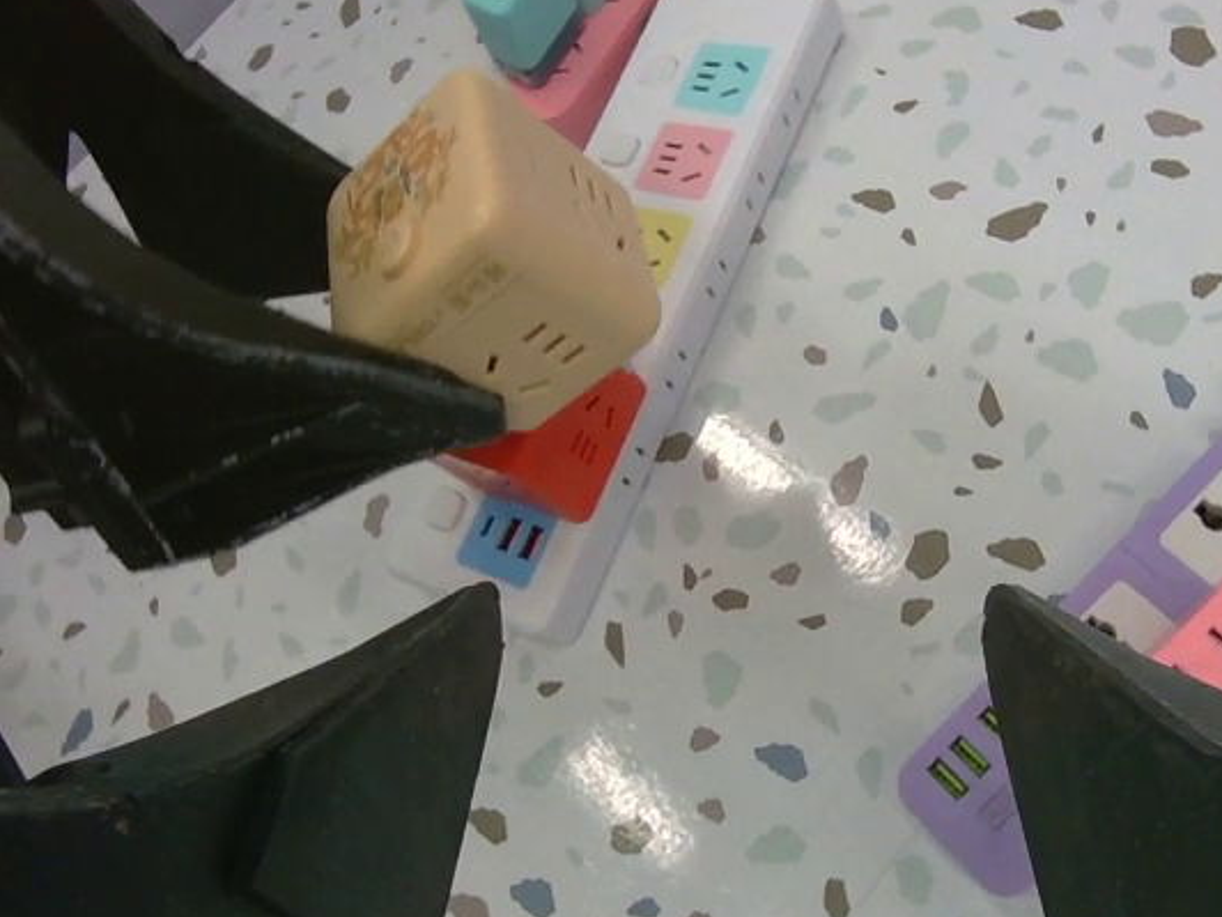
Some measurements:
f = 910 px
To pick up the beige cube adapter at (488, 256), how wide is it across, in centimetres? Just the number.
7.5
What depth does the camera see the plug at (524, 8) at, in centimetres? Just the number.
36.6
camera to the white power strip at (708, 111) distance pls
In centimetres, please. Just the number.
37.3
